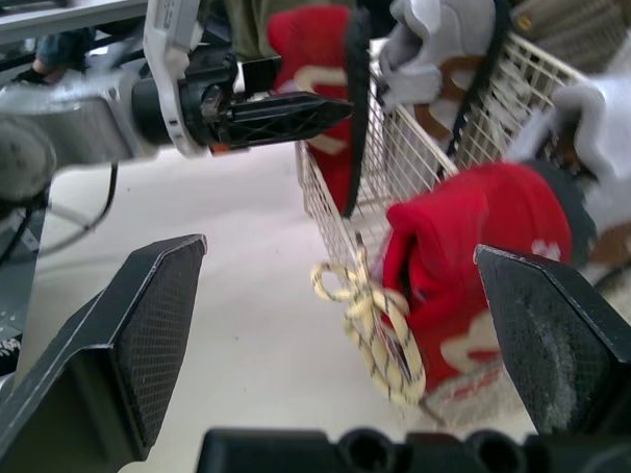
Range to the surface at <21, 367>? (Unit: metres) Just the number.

0.305

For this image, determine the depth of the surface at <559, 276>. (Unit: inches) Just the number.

2.9

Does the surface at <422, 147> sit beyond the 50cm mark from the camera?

no

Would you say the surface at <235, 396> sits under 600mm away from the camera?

yes

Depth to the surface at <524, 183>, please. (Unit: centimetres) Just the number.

16.0

